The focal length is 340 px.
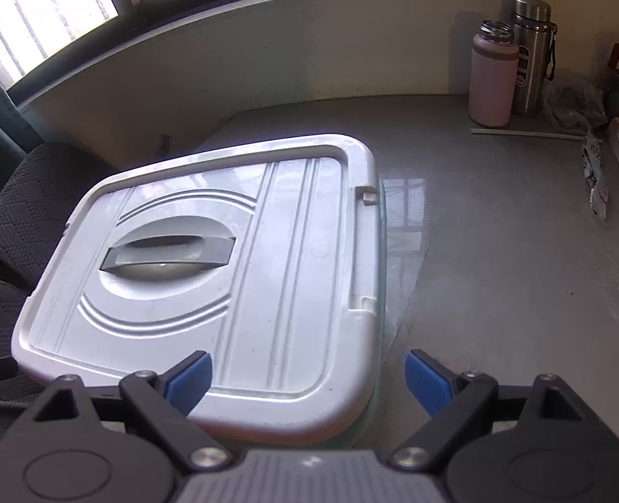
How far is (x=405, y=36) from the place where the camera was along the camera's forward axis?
537mm

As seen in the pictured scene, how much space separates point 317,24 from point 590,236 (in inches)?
22.69

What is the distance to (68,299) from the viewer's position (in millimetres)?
244

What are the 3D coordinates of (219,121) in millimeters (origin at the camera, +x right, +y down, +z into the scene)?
(-209, -304, 751)

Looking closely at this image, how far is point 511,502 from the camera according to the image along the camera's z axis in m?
0.036

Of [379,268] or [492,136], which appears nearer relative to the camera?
[379,268]

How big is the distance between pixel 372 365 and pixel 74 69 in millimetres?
985

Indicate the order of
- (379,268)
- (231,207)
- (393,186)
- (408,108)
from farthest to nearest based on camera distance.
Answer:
(408,108) → (393,186) → (231,207) → (379,268)

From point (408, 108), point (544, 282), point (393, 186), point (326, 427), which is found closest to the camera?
point (326, 427)

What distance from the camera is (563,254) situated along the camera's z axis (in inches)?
14.51

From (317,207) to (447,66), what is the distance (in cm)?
53.6

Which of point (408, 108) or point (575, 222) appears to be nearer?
point (575, 222)

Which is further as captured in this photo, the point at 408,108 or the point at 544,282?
the point at 408,108

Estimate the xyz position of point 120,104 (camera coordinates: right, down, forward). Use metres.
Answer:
(-0.465, -0.371, 0.716)

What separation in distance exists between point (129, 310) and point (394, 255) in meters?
0.311

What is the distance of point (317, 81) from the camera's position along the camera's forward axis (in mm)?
649

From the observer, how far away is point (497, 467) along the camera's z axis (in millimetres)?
46

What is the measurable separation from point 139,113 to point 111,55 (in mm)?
174

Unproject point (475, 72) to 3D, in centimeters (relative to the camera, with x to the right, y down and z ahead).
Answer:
(27.9, -30.7, 48.4)

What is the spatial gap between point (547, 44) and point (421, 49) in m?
0.244

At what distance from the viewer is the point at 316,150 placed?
0.908ft

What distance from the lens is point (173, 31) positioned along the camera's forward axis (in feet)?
1.862

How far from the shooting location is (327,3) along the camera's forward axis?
50.8cm
